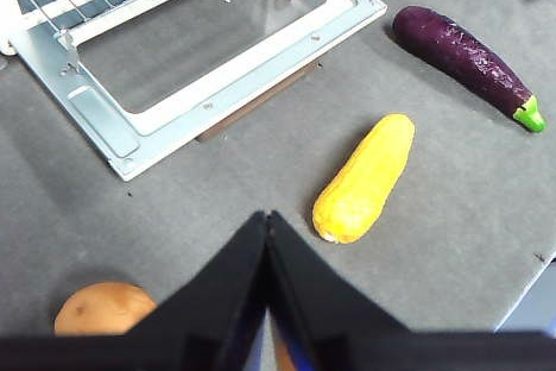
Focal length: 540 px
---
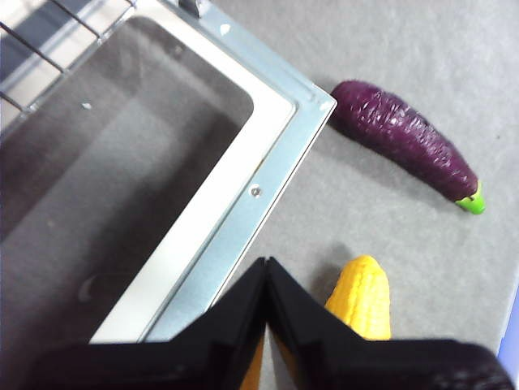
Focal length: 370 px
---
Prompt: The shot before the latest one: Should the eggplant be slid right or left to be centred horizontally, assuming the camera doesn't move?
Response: left

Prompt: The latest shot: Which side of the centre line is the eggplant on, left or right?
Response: right

